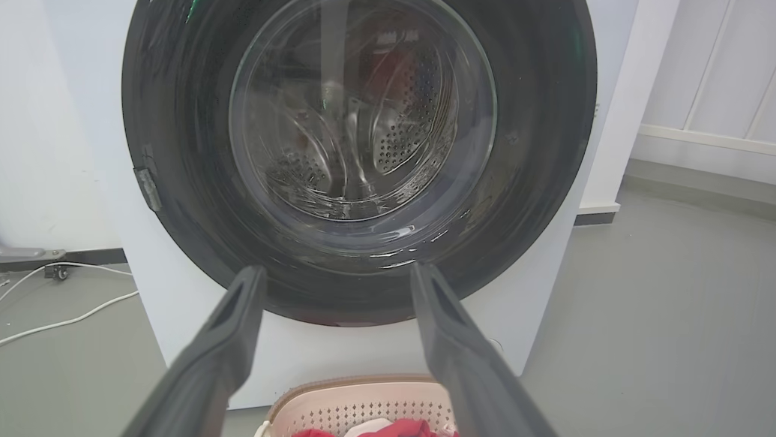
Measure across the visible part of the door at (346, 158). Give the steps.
Real span ≈ 48.0 cm
Edges: (132, 158), (580, 158)
Span in the image = 580 - 132 = 448 px
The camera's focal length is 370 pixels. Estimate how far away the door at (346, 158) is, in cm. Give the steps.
Distance from the camera = focal length * real span / span in the image = 370 * 48.0 / 448 = 39.6 cm
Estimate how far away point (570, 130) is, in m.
0.391
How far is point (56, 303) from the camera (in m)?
0.940
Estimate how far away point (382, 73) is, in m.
0.420
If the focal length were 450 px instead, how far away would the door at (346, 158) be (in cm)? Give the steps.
Distance from the camera = focal length * real span / span in the image = 450 * 48.0 / 448 = 48.2 cm
